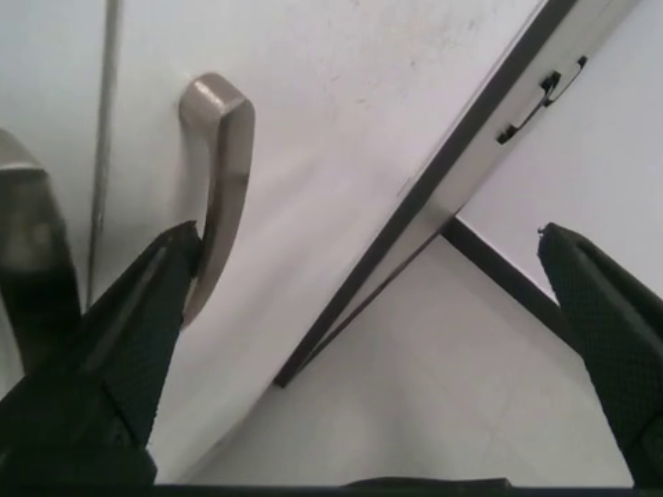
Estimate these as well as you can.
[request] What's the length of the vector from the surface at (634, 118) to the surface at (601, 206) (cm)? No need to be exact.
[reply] The Euclidean distance from the surface at (634, 118) to the surface at (601, 206) measures 20 cm.
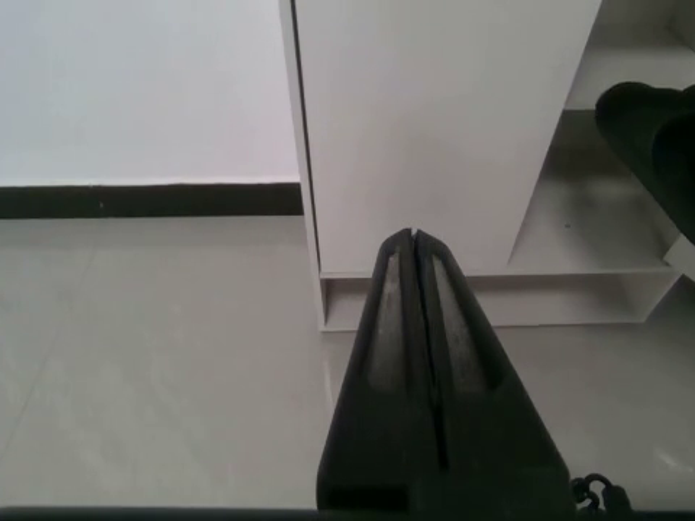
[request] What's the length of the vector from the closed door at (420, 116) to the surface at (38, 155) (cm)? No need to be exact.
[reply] The Euclidean distance from the closed door at (420, 116) to the surface at (38, 155) measures 58 cm.
